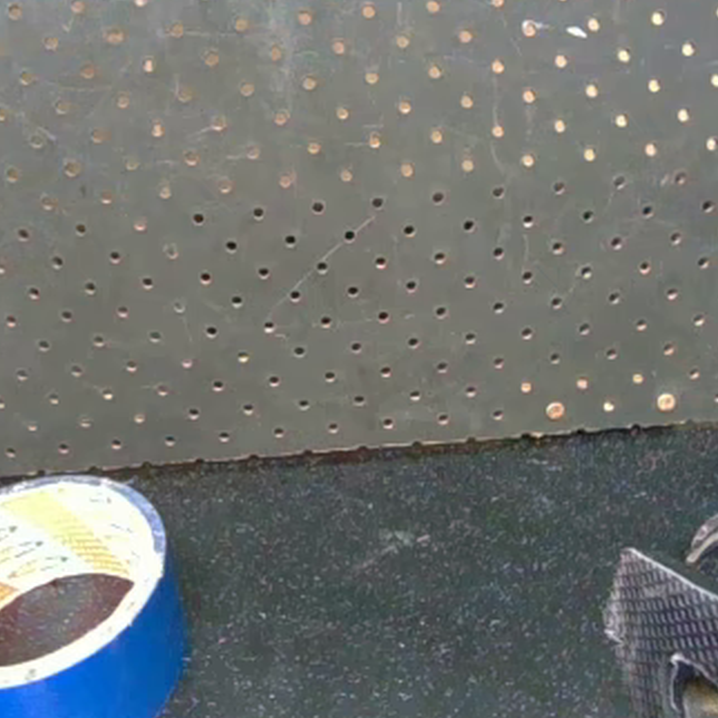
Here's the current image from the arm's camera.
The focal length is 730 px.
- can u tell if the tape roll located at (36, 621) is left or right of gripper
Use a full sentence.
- To grasp the tape roll located at (36, 621), the jaws have to slide left.
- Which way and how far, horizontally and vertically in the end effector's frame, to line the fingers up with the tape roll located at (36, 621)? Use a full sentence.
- Move the gripper 92 millimetres to the left and 157 millimetres down.
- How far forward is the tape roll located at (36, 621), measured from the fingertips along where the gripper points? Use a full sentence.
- The forward offset of the tape roll located at (36, 621) from the gripper's fingertips along the tool axis is 122 millimetres.
